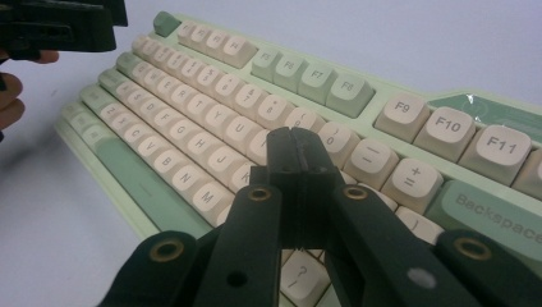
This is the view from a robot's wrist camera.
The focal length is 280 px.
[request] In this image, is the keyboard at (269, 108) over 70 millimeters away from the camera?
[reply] yes
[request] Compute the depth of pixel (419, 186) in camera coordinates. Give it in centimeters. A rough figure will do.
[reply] around 11 centimeters
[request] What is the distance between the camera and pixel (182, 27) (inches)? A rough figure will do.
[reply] around 8 inches
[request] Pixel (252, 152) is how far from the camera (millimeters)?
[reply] around 141 millimeters
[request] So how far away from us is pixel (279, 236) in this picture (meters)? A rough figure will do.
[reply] around 0.06 meters
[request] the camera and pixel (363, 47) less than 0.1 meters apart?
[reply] no
